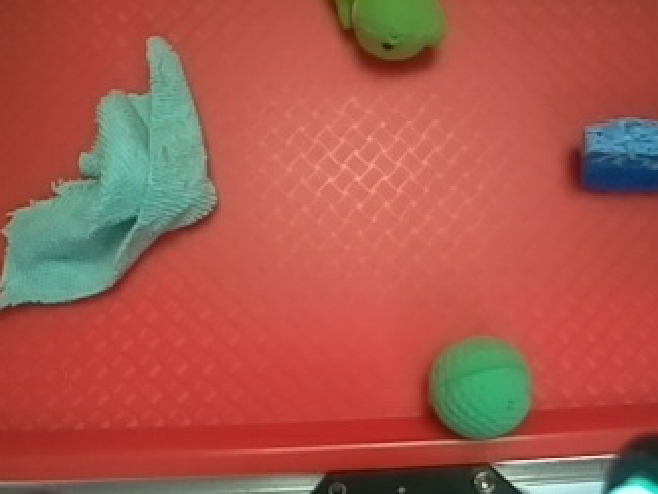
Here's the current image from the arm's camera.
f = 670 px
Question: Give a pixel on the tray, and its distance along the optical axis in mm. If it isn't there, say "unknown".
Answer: (357, 268), 290 mm

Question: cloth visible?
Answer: Yep

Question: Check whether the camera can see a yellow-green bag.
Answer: Nope

